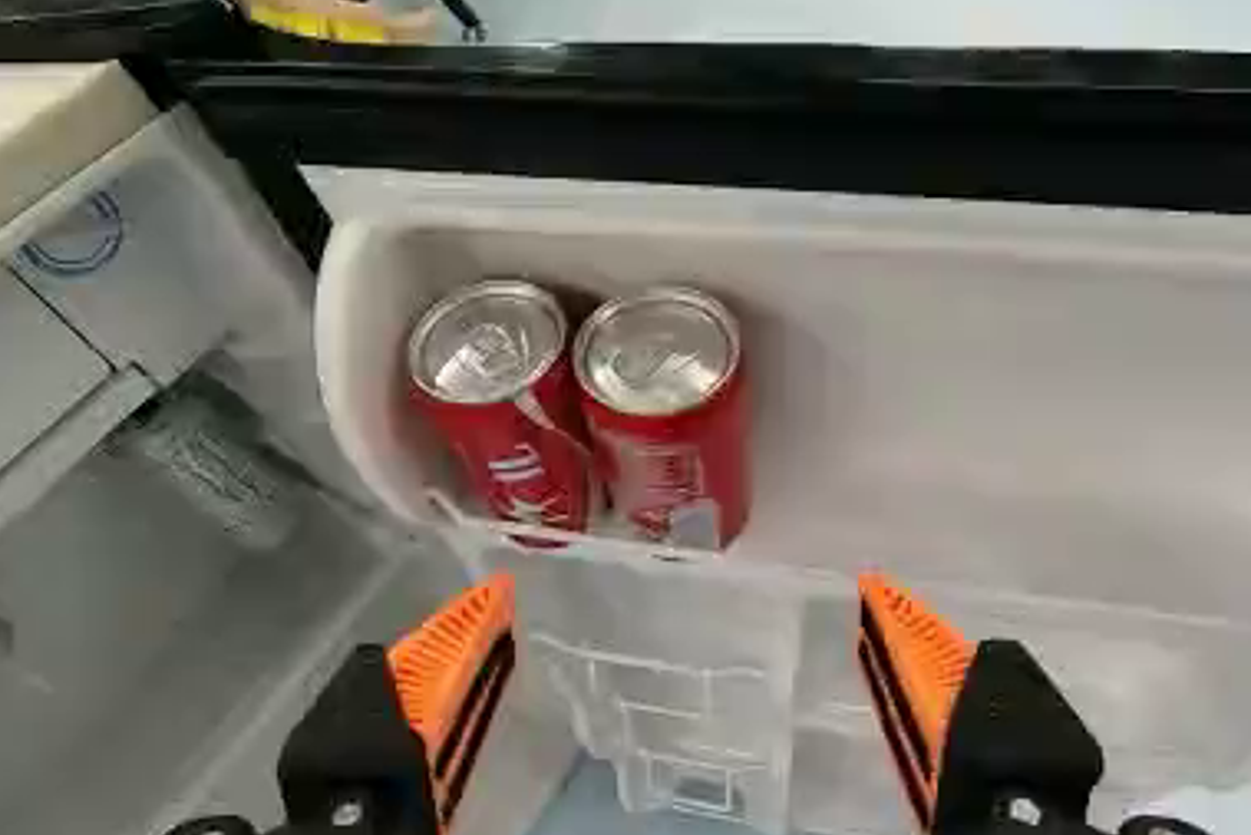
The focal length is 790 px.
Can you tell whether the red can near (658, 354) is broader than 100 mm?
Nope.
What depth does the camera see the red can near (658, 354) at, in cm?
The distance from the camera to the red can near (658, 354) is 25 cm.
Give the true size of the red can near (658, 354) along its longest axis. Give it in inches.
The maximum extent of the red can near (658, 354) is roughly 4 in.
